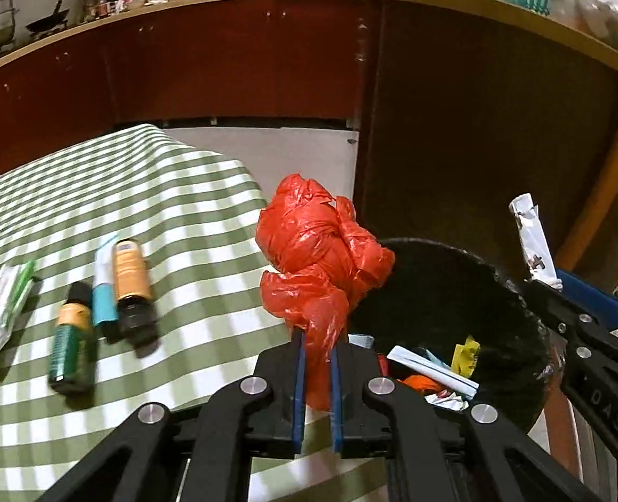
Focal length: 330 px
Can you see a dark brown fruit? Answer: no
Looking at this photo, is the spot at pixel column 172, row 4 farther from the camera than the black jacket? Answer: I don't see any black jacket in this image.
Tell me how far into the scene the spot at pixel column 489, row 366 sits, measured from the camera. [millimetres] Answer: Somewhere near 290 millimeters.
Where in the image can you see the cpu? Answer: I don't see the cpu anywhere in the frame.
Estimate the distance from the camera to the red plastic bag. [millimetres] Answer: Looks like 126 millimeters.
